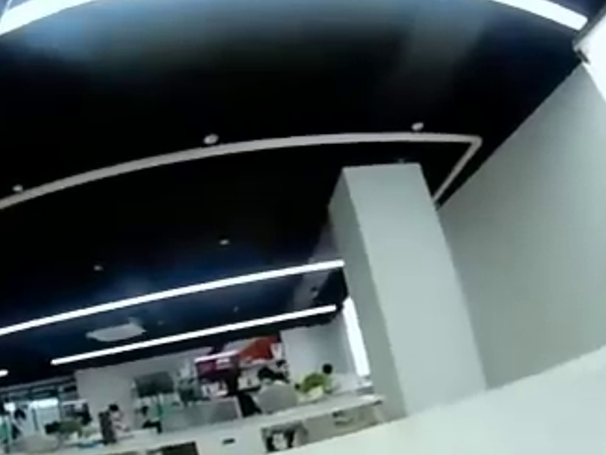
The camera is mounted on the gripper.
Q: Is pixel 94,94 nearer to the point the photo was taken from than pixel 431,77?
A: Yes.
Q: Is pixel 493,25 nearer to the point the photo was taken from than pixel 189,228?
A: Yes.
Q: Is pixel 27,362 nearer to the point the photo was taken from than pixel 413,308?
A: No.
